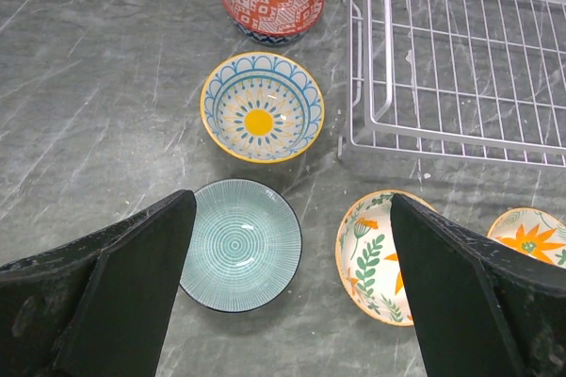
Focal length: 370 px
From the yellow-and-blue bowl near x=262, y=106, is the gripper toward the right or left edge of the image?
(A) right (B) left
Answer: (A)
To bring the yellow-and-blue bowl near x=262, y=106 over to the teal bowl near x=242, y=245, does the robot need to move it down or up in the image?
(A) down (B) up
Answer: (A)
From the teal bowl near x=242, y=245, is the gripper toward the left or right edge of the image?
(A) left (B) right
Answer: (B)
